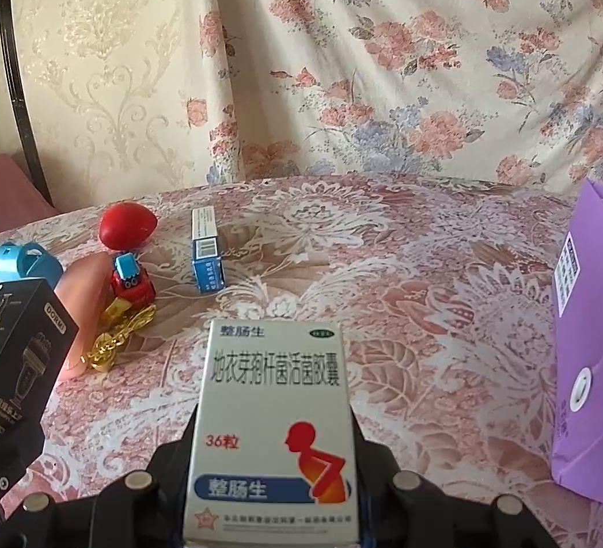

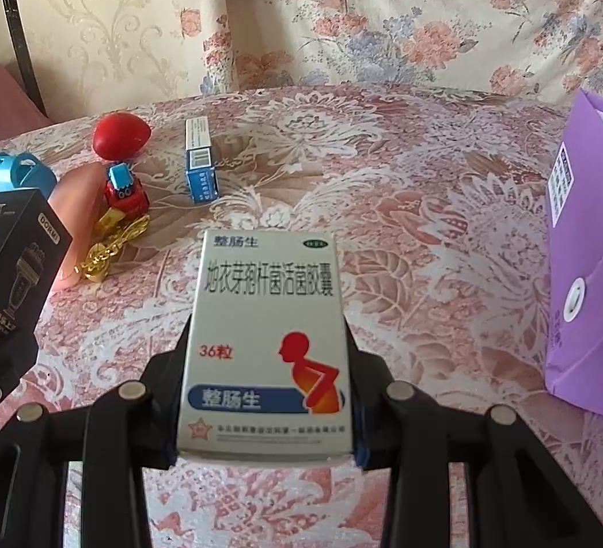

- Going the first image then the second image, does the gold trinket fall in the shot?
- No
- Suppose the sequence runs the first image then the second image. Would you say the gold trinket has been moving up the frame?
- Yes
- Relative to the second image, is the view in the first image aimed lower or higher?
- Higher
